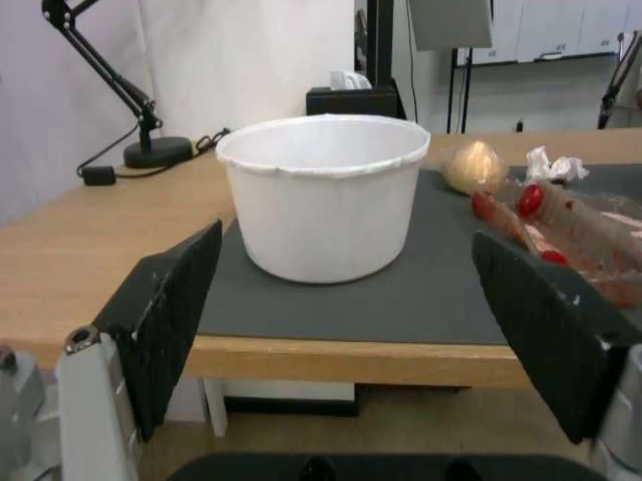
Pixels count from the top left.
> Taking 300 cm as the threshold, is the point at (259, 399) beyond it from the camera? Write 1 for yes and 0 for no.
0
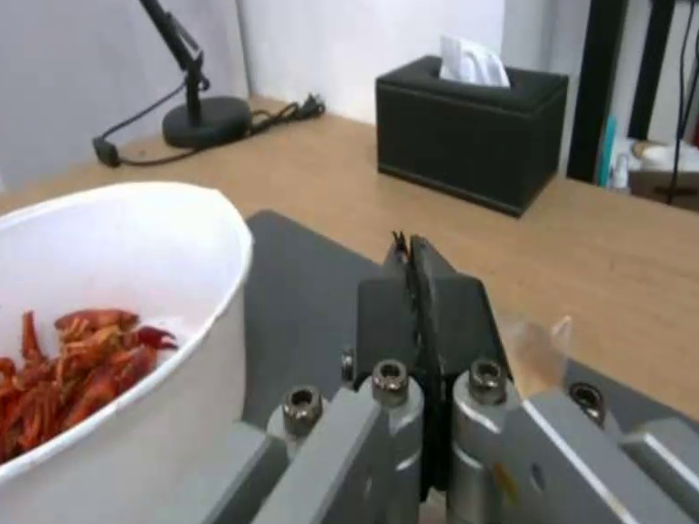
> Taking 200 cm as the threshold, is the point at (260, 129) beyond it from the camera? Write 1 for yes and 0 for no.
0
